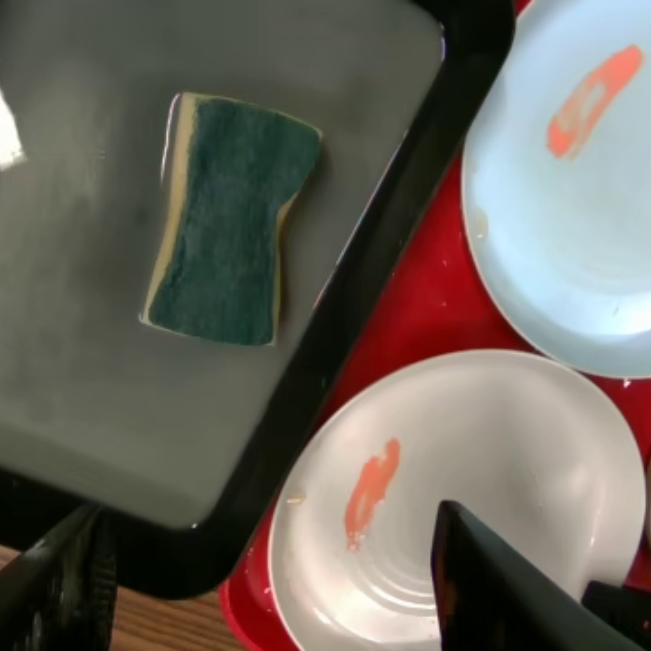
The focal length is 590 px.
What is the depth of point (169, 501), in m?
0.269
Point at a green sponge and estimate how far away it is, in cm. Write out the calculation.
Position in the image: (243, 156)
Edges: (197, 335), (252, 105)
Span in pixels = √((252 - 197)² + (335 - 105)²) = 236 px
Real span ≈ 8.7 cm
Distance from the camera = focal length · real span / span in pixels = 590 · 8.7 / 236 = 21.8 cm
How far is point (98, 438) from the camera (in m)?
0.258
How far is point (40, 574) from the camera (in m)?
0.069
